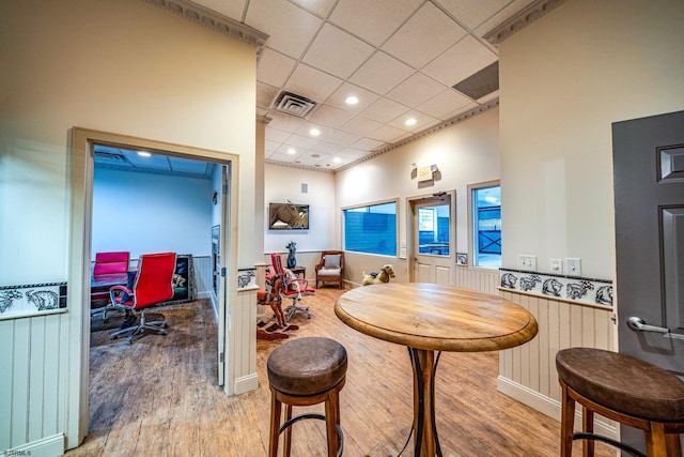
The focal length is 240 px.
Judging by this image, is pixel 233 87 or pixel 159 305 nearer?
pixel 233 87

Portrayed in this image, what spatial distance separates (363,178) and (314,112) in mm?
2356

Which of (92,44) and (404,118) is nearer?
(92,44)

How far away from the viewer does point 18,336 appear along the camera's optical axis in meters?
1.40

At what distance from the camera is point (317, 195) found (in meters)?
6.36

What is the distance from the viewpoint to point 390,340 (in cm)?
92

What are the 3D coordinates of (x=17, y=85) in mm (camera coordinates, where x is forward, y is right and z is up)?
(1419, -1891, 835)

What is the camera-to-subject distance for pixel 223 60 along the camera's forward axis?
204cm

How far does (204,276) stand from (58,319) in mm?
4018

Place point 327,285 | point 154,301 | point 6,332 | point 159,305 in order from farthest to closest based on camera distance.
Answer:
point 327,285 > point 159,305 > point 154,301 > point 6,332

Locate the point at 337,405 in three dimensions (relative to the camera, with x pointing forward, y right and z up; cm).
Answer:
(115, -2, -83)

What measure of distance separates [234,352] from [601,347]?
2.62 m

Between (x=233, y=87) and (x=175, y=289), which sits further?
(x=175, y=289)

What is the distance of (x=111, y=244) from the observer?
15.3 ft

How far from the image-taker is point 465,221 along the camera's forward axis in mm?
3549

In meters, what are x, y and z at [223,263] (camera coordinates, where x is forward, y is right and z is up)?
(2.18, -1.06, -0.32)

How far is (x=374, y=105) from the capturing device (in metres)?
3.26

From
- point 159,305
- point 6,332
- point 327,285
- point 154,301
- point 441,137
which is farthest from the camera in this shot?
point 327,285

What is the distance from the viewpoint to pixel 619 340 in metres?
1.24

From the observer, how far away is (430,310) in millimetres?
1179

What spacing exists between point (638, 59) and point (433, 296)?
1.88m

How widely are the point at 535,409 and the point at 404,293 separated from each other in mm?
1488

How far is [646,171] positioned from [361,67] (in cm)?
231
